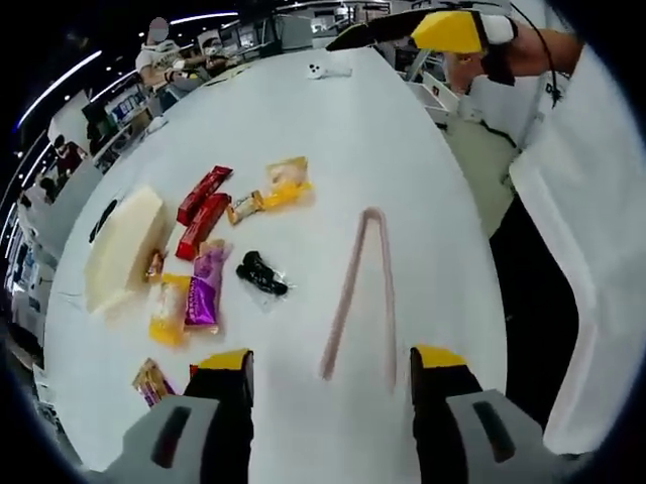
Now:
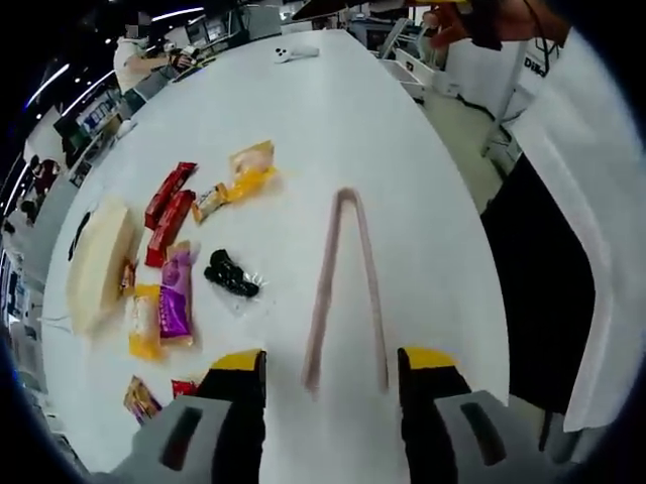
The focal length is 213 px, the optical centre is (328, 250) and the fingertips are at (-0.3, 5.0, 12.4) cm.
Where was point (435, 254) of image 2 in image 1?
[445, 271]
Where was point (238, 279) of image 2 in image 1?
[269, 279]
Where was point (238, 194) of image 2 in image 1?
[273, 202]
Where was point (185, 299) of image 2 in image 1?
[215, 292]
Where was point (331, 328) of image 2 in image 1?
[349, 328]
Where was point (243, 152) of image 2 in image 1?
[281, 165]
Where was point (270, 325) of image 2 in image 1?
[295, 321]
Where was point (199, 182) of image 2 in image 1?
[233, 185]
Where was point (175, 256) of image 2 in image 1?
[209, 252]
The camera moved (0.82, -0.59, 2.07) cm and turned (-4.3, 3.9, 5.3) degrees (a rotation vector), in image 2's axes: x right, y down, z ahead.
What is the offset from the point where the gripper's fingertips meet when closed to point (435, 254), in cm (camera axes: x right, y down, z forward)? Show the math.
Same point in image 1: (445, 271)
Lens distortion: too large to triangulate
Depth by eye ≈ 14.6 cm
Right of the camera ≈ 8.1 cm
Down from the camera ≈ 0.3 cm
Offset = (right, down, depth) − fingertips = (8.1, 0.3, 14.6) − (-0.3, 5.0, 12.4) = (8.4, -4.7, 2.2) cm
Is that point where the fingertips would close? no
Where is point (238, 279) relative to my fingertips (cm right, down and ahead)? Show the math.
Same point in image 1: (269, 279)
Lens distortion: too large to triangulate
Depth by eye ≈ 14.3 cm
Right of the camera ≈ -6.4 cm
Down from the camera ≈ 2.1 cm
Offset = (right, down, depth) − fingertips = (-6.4, 2.1, 14.3) − (-0.3, 5.0, 12.4) = (-6.1, -2.9, 1.9) cm
Is that point where the fingertips would close? no
